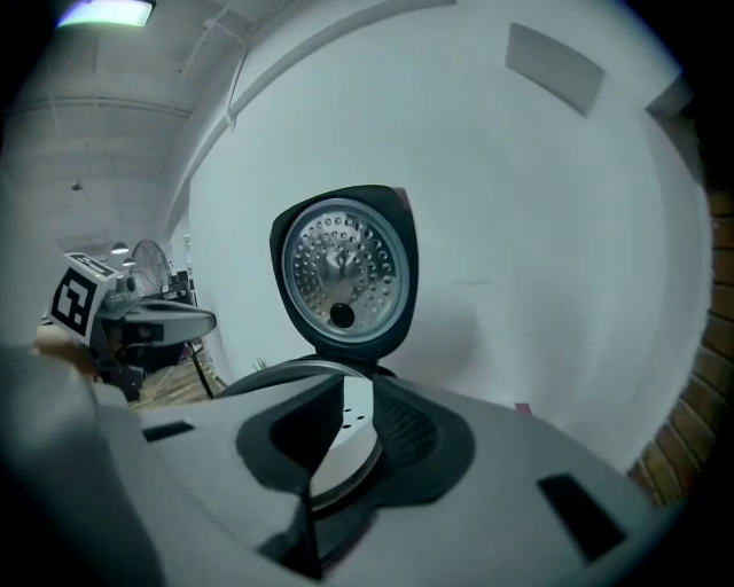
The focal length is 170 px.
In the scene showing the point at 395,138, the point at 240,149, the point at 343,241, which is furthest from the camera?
the point at 240,149

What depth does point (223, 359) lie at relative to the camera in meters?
1.187

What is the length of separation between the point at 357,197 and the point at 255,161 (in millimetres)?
733

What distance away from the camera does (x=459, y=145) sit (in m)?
0.279

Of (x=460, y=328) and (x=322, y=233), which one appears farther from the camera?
(x=460, y=328)

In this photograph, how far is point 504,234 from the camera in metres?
0.283

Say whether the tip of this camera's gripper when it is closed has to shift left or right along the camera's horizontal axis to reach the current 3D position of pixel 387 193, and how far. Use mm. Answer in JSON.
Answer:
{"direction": "right", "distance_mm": 39}

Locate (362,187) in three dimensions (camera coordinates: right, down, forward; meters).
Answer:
(0.004, -0.134, 0.200)

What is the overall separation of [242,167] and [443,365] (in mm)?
1119

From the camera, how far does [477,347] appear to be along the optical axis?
34.6 cm

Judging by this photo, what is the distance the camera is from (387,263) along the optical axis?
0.229 metres

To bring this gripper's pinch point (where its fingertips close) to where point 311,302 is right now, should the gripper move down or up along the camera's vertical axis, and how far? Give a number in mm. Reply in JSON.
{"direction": "up", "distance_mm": 36}

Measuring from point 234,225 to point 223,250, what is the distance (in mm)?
208

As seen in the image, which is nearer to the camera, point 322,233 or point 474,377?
point 322,233

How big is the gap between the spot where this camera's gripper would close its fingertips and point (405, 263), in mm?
152

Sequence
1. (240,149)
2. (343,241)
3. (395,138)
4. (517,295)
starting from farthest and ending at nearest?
(240,149), (395,138), (517,295), (343,241)

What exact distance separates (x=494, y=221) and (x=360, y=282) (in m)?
0.306

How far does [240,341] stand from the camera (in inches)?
35.54

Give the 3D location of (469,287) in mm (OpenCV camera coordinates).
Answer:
(237, -12, 337)

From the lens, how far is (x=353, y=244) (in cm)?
24.3

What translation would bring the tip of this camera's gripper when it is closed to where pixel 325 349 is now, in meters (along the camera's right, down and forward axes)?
(-0.058, 0.052, 0.205)

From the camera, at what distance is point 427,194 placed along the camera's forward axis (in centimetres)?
33.9

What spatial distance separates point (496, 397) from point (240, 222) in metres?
1.137

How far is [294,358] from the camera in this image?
26.01 inches

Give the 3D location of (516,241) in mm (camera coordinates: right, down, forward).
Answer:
(319, -105, 273)

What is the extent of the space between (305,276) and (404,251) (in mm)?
180

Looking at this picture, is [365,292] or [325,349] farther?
[325,349]
